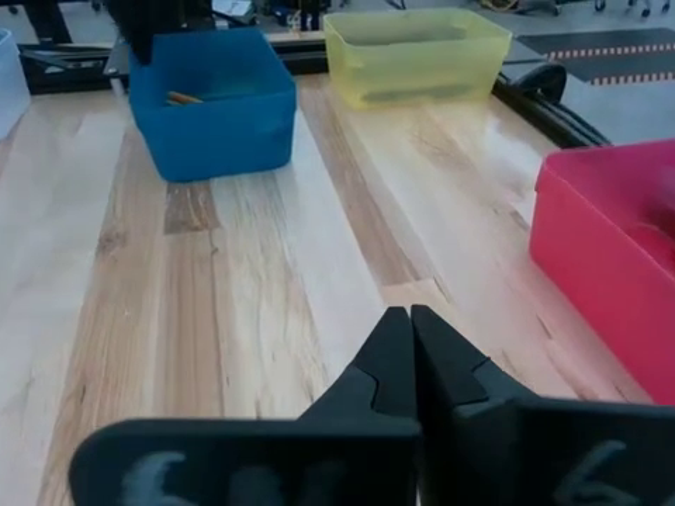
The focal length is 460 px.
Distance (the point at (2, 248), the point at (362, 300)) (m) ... 0.248
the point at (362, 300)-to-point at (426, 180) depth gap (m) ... 0.105
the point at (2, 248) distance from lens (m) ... 0.316
